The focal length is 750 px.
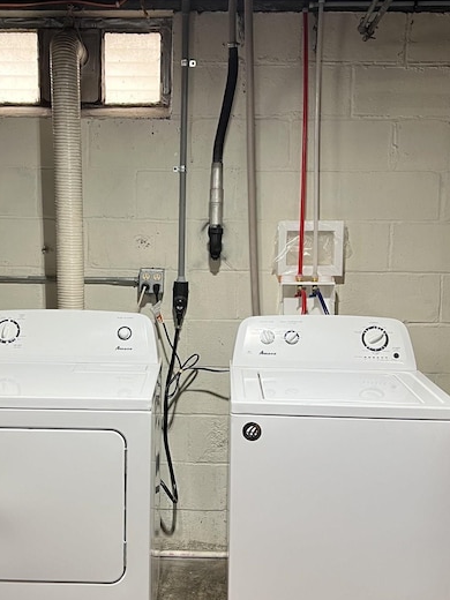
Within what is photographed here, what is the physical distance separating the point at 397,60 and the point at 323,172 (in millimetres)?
465

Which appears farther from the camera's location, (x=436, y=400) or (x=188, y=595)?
(x=188, y=595)

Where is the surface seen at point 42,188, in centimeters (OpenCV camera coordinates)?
(-67, -41, 271)

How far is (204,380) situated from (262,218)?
63cm

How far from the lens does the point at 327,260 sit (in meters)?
2.77

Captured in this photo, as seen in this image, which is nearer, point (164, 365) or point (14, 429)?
point (14, 429)

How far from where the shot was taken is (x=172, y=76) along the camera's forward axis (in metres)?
2.72

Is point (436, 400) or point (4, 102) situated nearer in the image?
point (436, 400)

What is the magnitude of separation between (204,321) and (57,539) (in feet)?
3.40

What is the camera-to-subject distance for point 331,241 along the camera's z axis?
2.76m

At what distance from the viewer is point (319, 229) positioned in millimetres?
2737

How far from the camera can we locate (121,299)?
2756mm

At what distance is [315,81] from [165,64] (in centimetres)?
55

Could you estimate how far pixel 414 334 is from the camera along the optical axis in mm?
2791

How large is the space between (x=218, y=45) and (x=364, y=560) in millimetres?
1783

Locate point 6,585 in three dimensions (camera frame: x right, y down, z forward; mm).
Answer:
(-591, 773, 1997)

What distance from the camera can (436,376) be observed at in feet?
9.22

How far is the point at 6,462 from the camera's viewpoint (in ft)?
6.45

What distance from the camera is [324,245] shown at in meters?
2.77

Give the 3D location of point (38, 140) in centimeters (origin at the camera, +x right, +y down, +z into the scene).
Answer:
(-68, -58, 270)

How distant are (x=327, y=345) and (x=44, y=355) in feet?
3.10
